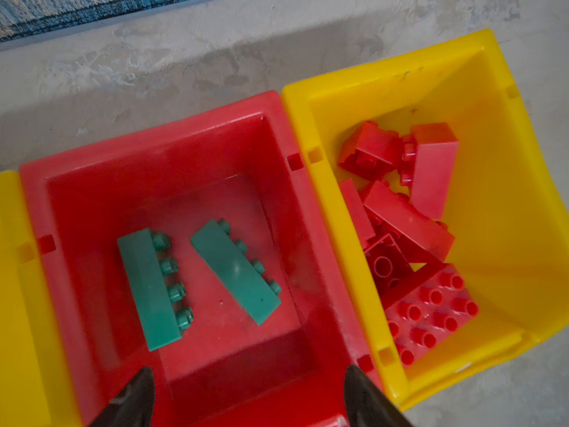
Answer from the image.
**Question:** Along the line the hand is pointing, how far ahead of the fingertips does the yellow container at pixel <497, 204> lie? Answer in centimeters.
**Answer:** 7.8 centimeters

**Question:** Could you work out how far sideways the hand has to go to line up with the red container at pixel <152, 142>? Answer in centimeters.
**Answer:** 4.1 centimeters to the left

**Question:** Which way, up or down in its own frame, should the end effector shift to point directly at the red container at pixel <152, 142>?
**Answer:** up

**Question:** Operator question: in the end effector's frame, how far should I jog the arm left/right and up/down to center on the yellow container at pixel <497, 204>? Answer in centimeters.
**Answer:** 14.6 centimeters to the right, then 3.0 centimeters up

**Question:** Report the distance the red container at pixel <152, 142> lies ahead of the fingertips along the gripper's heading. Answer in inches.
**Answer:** 2.4 inches

